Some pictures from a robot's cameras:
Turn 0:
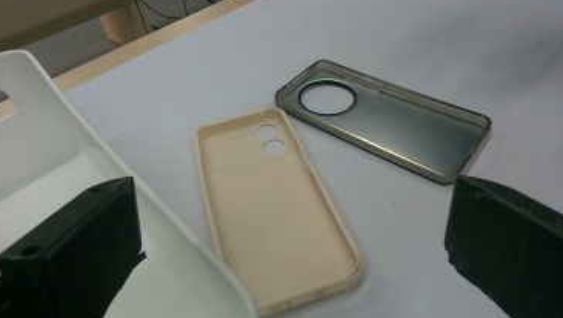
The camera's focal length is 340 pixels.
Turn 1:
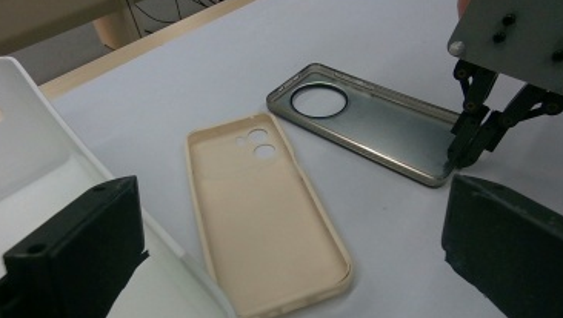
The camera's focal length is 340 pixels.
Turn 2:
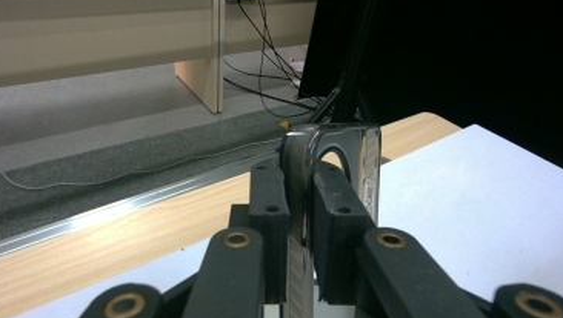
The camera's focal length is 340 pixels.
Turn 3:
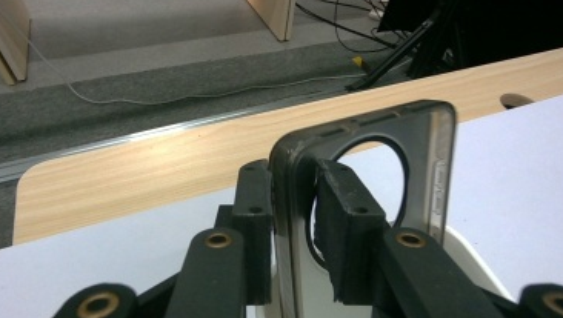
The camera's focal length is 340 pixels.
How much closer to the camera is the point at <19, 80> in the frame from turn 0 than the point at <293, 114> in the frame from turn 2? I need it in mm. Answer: 1675
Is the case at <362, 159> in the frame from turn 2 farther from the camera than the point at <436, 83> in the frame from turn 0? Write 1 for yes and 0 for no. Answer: 0
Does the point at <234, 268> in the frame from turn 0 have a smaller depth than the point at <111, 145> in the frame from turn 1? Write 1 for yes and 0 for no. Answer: 1
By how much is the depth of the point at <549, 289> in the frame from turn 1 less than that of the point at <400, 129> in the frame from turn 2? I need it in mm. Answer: 592
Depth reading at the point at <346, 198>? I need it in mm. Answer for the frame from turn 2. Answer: 85
